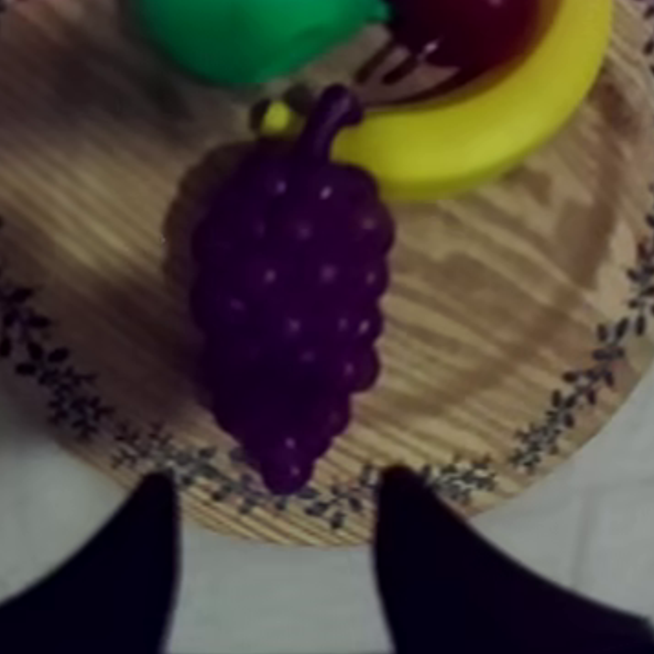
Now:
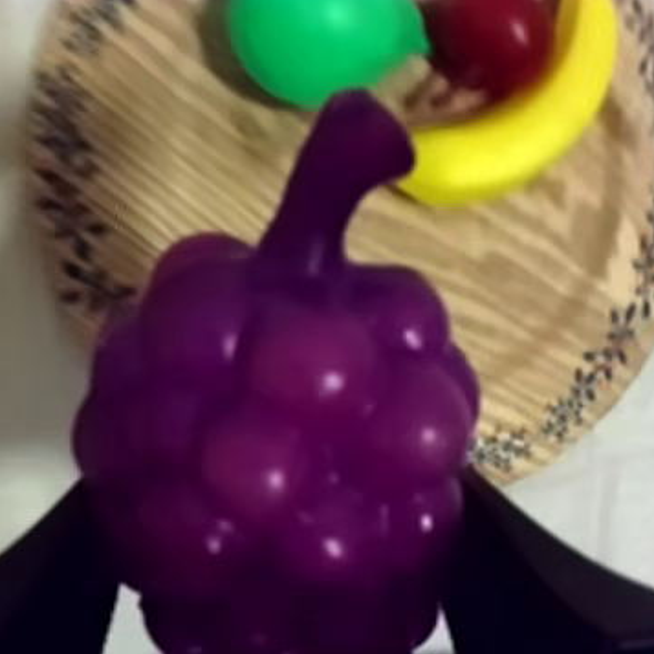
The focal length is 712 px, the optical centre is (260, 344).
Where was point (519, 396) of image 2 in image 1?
[484, 420]
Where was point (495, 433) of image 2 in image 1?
[453, 461]
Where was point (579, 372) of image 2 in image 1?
[558, 395]
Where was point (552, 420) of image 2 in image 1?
[522, 448]
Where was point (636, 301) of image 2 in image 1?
[629, 315]
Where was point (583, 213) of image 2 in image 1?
[571, 212]
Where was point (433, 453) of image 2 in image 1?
on the gripper
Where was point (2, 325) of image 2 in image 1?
out of view
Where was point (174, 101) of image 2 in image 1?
[84, 75]
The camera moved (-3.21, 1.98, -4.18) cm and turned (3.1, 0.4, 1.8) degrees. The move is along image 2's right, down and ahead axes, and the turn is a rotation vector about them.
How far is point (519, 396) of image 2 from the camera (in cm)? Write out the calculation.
Match in image 1: (484, 420)
Lens distortion: too large to triangulate
Estimated depth ≈ 32.7 cm
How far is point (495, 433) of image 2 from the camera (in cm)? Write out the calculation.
Match in image 1: (453, 461)
Lens distortion: too large to triangulate
Estimated depth ≈ 32.6 cm
